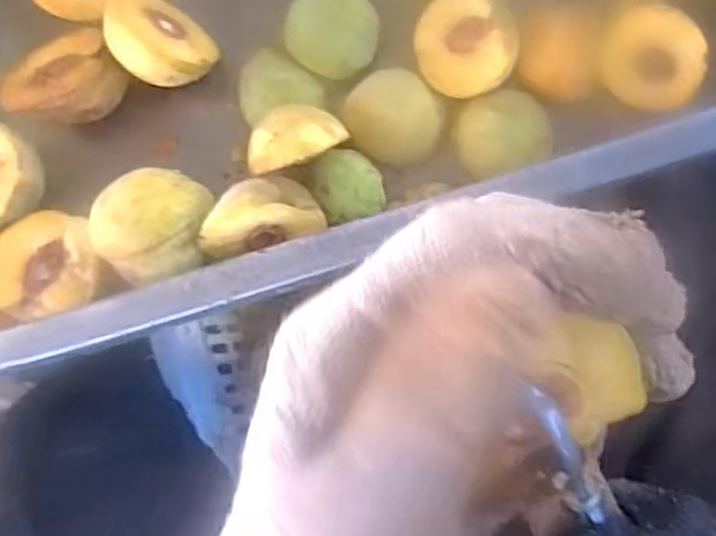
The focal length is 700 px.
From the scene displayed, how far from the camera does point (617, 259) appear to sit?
0.138 m

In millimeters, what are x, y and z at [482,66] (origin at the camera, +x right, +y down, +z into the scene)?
(72, -116, 387)

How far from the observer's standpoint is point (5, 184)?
44.9 cm

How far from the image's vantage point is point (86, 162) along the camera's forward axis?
19.75 inches

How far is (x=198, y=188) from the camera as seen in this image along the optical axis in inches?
16.54

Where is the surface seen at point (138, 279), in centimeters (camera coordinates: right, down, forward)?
(-10.8, 0.3, 41.7)

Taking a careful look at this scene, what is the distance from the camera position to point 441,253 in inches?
5.65

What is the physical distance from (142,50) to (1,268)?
14.4 cm

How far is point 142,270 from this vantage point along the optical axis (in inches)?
16.24

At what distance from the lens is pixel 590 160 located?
0.356 meters

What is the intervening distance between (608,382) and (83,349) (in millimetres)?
318

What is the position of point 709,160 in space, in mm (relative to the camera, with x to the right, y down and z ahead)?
(184, -57, 334)

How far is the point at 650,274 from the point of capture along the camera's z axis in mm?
138

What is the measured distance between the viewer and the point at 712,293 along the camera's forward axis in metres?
0.340
